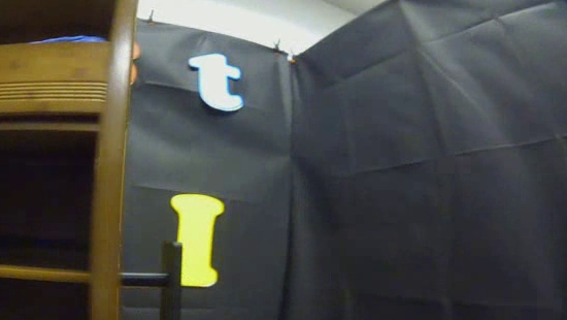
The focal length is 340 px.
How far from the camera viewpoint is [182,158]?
1.060 metres

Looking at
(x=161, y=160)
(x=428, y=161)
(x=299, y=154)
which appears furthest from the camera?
(x=299, y=154)

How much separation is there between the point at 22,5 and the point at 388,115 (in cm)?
109.5

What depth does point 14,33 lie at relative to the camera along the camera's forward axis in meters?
0.702

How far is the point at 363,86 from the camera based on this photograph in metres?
1.093

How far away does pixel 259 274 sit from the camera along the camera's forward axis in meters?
1.072

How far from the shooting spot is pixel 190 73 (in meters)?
1.202

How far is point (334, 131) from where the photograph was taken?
45.65 inches

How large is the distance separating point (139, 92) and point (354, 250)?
913mm

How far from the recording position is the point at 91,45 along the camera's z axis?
42.0 cm

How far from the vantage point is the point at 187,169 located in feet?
3.456

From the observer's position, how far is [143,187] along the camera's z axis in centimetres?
95.4

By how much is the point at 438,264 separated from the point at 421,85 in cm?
53.5

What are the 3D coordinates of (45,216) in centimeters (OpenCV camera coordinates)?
(-51.0, 12.5, 57.1)

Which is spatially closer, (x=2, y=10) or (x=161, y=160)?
(x=2, y=10)

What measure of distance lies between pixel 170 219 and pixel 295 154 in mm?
566

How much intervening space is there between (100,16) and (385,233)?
3.430ft

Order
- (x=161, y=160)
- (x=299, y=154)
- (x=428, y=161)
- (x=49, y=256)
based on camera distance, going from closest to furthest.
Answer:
(x=49, y=256)
(x=428, y=161)
(x=161, y=160)
(x=299, y=154)

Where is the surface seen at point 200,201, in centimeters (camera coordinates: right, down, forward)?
(-26.8, 15.3, 104.0)

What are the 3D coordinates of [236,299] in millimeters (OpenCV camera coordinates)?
(-134, 522, 1002)

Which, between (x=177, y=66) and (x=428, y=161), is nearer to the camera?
(x=428, y=161)

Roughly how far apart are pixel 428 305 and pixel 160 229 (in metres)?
0.811
